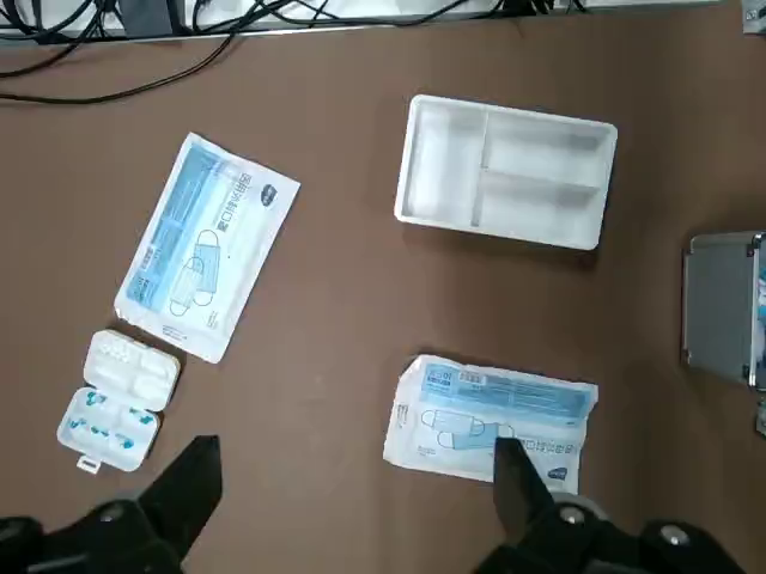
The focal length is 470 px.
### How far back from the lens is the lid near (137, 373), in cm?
56.8 centimeters

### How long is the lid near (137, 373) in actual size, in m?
0.113 meters

